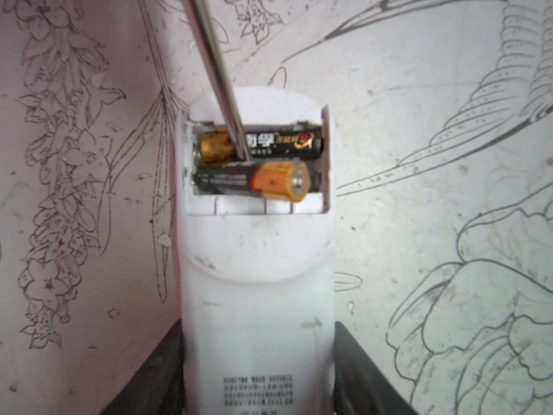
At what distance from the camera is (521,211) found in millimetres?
103

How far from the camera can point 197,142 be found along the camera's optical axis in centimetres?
8.1

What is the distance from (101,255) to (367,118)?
12.4 centimetres

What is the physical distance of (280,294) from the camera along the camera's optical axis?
0.263 feet

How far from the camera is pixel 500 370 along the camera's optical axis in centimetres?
10.5

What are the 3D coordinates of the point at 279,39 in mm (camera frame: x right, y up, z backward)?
(1, 65, -95)

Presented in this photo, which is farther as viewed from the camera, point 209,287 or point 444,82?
point 444,82

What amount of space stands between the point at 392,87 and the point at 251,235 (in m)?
0.081

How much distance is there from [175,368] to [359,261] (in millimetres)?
76

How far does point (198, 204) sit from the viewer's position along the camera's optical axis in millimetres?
78

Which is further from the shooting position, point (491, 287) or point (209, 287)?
point (491, 287)

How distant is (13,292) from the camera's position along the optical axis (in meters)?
0.093

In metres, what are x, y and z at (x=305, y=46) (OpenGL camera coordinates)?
(0.011, 0.062, -0.096)

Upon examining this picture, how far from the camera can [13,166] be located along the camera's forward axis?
9.1 cm

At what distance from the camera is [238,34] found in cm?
9.4

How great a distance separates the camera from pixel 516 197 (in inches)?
4.03

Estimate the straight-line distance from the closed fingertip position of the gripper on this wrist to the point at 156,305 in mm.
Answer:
44

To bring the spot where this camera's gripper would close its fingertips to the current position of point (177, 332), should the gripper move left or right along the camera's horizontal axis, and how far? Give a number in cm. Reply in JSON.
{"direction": "left", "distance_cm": 2.7}

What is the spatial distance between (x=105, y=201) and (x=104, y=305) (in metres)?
0.042

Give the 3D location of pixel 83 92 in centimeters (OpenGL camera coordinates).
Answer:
(-8.2, 4.5, -9.2)

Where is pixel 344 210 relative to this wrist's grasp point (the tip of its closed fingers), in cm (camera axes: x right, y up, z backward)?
(3.6, 4.8, -0.4)

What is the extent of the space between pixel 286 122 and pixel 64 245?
104mm

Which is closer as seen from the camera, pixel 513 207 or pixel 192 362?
pixel 192 362

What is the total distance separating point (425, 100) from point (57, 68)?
0.154 meters

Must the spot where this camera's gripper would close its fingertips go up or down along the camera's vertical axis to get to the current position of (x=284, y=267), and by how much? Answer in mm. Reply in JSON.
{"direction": "up", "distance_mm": 30}
